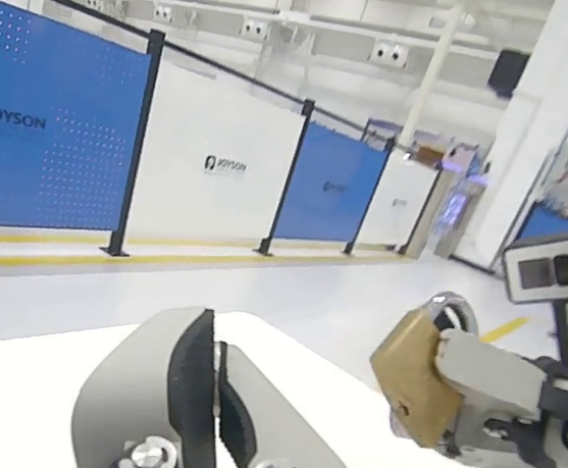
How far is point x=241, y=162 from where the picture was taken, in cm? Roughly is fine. ~345 centimetres
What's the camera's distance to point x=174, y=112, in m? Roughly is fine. ~2.87 metres
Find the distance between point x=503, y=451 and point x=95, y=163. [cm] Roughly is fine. ~260 centimetres
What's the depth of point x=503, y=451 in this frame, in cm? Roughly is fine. ~22 centimetres
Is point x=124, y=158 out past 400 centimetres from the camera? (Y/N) N
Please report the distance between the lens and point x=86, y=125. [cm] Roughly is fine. ~245 centimetres
